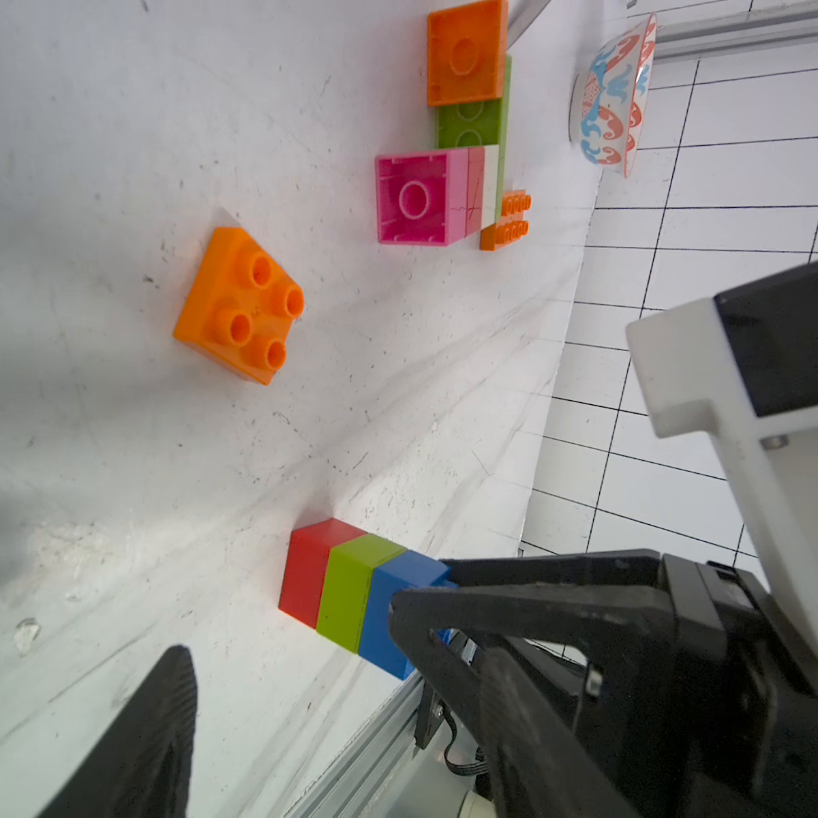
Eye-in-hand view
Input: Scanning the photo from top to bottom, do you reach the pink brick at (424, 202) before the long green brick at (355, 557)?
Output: yes
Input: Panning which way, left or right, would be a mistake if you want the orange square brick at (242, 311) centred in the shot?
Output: right
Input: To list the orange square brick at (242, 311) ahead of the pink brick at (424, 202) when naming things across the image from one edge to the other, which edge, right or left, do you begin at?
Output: left
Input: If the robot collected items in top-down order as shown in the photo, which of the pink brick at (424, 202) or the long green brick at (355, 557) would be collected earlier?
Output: the pink brick
